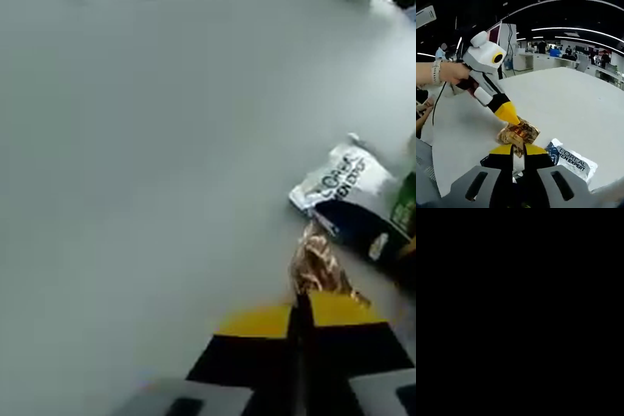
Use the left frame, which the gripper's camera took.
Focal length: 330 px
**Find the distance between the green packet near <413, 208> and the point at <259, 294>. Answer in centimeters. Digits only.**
14.5

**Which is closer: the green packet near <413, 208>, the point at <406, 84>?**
green packet near <413, 208>

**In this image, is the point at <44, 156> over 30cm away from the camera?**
no

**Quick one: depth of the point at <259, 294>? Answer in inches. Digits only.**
6.2

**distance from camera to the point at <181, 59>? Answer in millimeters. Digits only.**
270

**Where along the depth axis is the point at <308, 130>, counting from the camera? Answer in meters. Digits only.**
0.247

